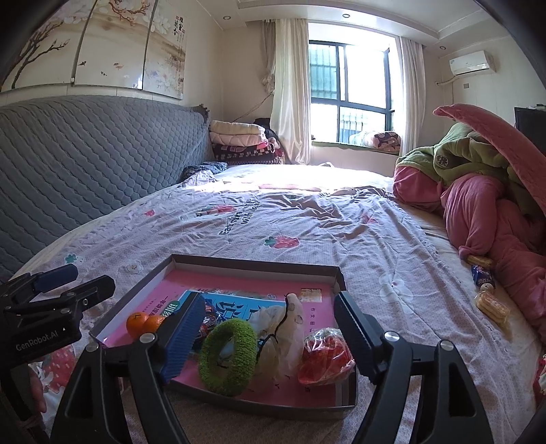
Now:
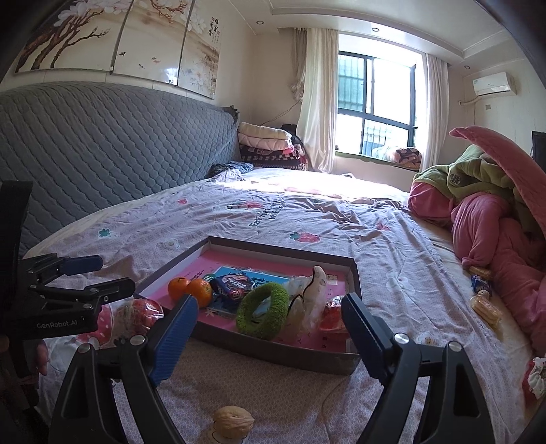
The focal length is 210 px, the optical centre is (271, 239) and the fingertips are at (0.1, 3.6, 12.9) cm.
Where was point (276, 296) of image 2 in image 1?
[240, 343]
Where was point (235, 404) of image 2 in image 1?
out of view
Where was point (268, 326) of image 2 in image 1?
[231, 382]
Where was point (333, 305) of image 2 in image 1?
[314, 347]
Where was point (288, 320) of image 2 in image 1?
[258, 369]
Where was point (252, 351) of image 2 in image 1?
[221, 405]
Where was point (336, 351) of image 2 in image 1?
[323, 405]
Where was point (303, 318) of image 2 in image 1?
[278, 363]
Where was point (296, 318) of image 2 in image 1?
[269, 365]
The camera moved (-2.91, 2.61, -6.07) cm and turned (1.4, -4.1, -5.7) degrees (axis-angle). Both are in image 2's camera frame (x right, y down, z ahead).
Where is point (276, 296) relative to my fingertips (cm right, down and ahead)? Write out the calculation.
Same point in image 1: (240, 343)
Lens distortion: too large to triangulate
Estimated depth ≈ 21.9 cm
Right of the camera ≈ 0.6 cm
Down from the camera ≈ 6.1 cm
Offset = (right, down, depth) − fingertips = (0.6, 6.1, 21.9) − (0.1, 3.6, 12.9) = (0.5, 2.5, 9.0) cm
Would closing now pinch that exact spot? no
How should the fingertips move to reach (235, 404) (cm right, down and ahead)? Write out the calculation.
Same point in image 1: out of view, so can't triangulate
Estimated depth ≈ 15.0 cm
Right of the camera ≈ -3.3 cm
Down from the camera ≈ 15.5 cm
Offset = (right, down, depth) − fingertips = (-3.3, 15.5, 15.0) − (0.1, 3.6, 12.9) = (-3.4, 11.9, 2.1) cm
Would closing now pinch that exact spot? no
